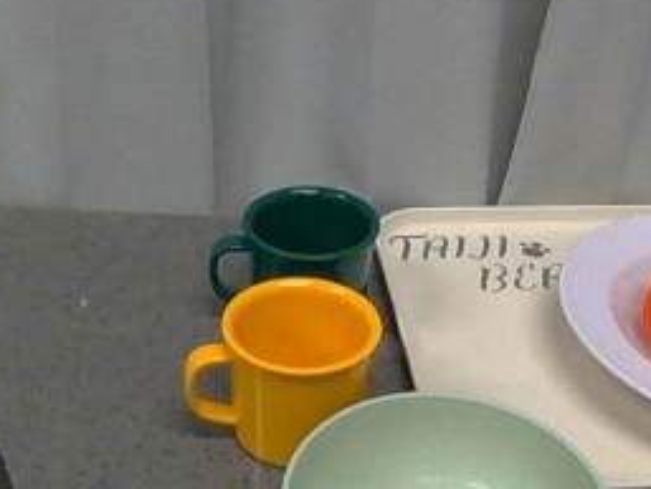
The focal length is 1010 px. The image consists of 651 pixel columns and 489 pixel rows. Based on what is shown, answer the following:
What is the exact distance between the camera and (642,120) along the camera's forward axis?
27.06 inches

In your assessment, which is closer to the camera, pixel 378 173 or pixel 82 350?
pixel 82 350

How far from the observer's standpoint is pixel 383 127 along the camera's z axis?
67.5cm

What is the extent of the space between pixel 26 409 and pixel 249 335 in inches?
5.13

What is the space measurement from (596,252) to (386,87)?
6.72 inches

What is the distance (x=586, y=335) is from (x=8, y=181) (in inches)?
15.86

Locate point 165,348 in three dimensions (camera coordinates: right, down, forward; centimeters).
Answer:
(-9.2, 6.0, 58.0)

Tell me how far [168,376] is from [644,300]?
0.959ft

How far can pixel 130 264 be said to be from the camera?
65.9 centimetres

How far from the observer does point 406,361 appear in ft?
1.867

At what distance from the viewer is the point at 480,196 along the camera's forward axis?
0.700 meters

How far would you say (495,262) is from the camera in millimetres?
664

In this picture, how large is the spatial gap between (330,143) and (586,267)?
0.188m

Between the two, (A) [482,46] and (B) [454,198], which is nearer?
(A) [482,46]

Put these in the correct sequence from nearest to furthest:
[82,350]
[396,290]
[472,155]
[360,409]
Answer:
[360,409]
[82,350]
[396,290]
[472,155]

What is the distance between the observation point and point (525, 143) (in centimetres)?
67.5

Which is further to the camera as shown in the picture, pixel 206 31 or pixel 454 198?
pixel 454 198

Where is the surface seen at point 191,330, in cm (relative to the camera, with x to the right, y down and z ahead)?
(-7.9, 5.1, 59.6)

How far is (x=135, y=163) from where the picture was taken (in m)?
0.692

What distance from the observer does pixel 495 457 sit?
1.490ft

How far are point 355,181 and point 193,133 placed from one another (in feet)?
0.375

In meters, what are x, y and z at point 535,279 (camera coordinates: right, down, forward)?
(0.135, 0.023, 0.649)

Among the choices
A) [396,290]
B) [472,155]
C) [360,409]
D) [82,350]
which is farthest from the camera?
[472,155]
